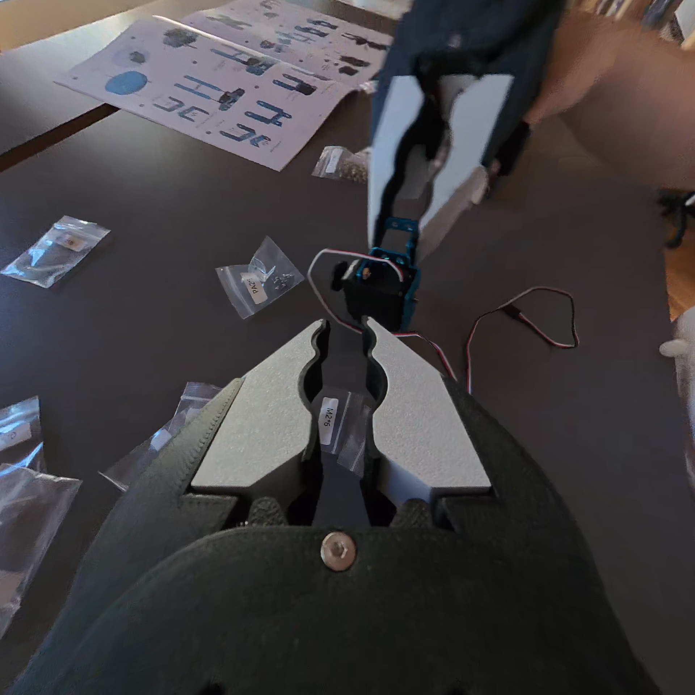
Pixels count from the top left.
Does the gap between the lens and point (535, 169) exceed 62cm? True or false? false
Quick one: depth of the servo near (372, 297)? 18.0cm
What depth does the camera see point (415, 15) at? 16.7cm
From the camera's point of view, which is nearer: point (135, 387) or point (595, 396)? point (135, 387)
